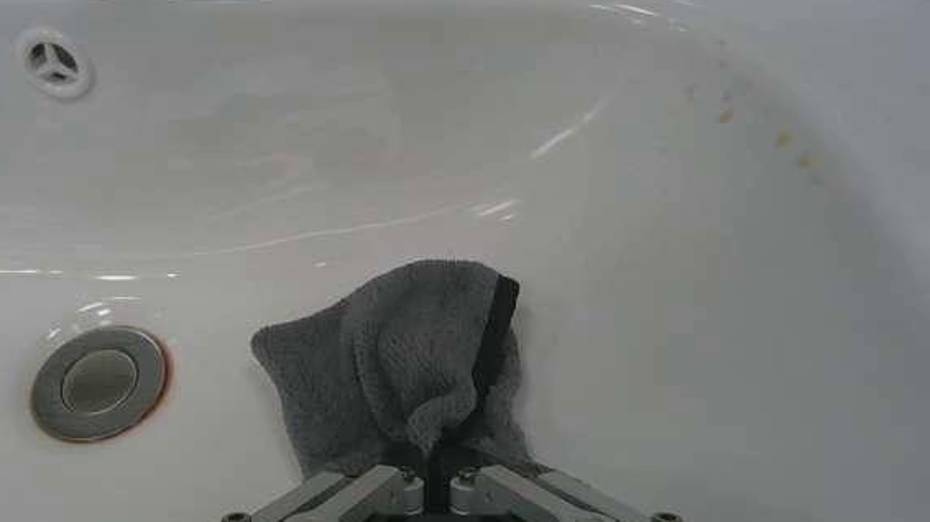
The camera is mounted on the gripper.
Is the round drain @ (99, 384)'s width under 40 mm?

no

